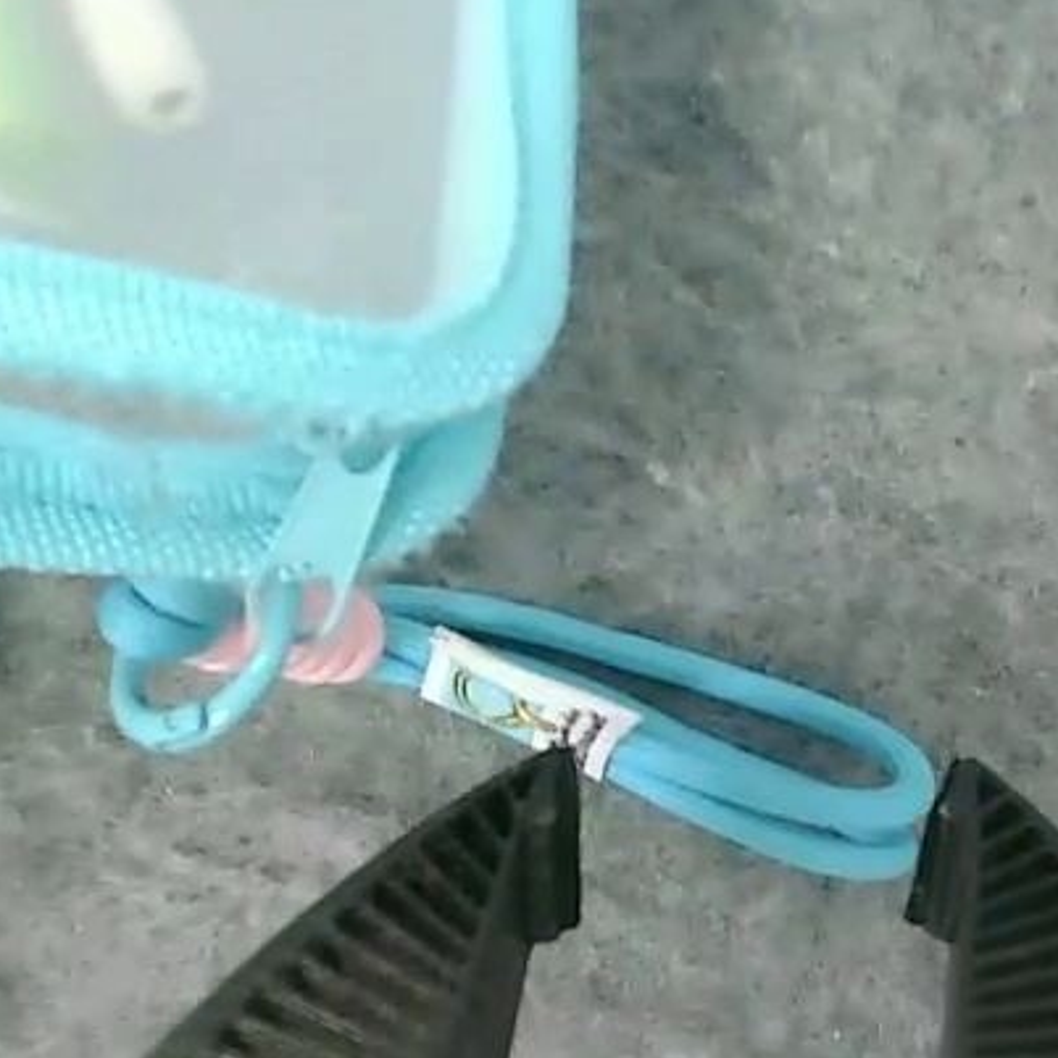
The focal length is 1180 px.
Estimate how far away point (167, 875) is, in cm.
17.7
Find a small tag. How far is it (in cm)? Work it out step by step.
Position in the image: (469, 680)
Edge pixels: (430, 665), (613, 744)
Size in the image = √((613 − 430)² + (744 − 665)²) = 199 px
True size ≈ 3.0 cm
Distance = focal length × true size / size in the image = 1180 × 3.0 / 199 = 17.8 cm
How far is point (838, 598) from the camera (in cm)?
18.6
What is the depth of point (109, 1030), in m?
0.175
